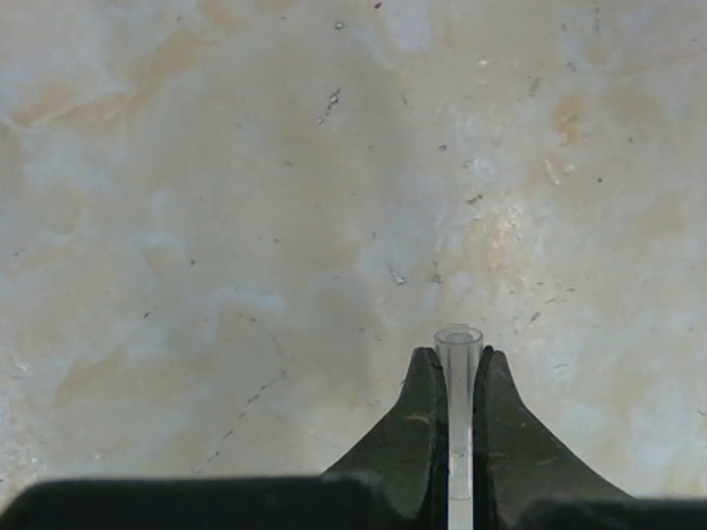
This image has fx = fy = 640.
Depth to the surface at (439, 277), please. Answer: 0.191 m.
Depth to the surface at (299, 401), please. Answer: 0.191 m.
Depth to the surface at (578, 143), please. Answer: 0.192 m.
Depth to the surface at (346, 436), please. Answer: 0.194 m.
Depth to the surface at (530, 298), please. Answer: 0.196 m.
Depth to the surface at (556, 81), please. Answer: 0.188 m.
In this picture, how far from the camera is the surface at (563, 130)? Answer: 0.190 m.
